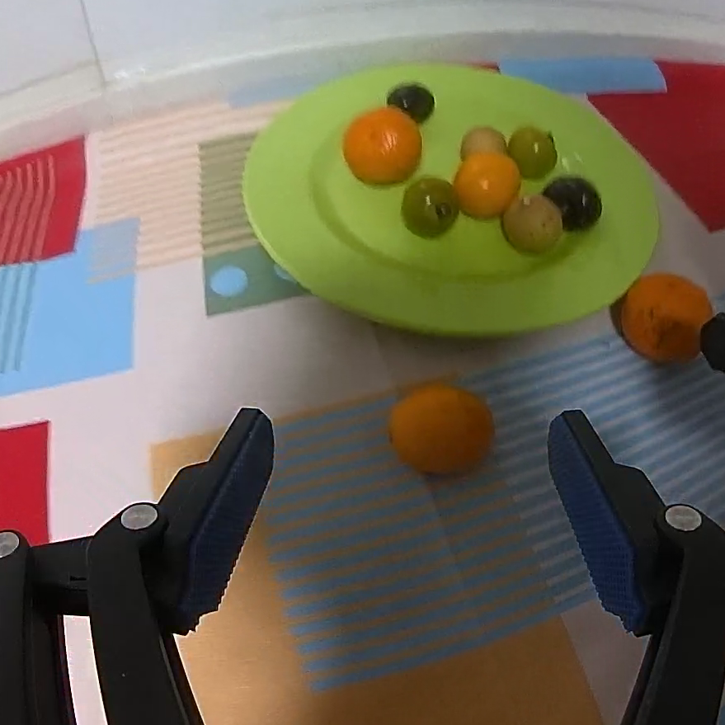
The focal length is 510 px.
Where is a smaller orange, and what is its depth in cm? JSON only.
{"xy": [440, 428], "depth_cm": 15.9}
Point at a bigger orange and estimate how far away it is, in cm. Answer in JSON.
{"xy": [660, 318], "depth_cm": 18.7}
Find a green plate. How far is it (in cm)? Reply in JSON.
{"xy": [294, 222], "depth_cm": 23.1}
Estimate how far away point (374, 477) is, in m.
0.17
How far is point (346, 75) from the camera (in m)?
0.32
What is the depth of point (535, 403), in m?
0.19
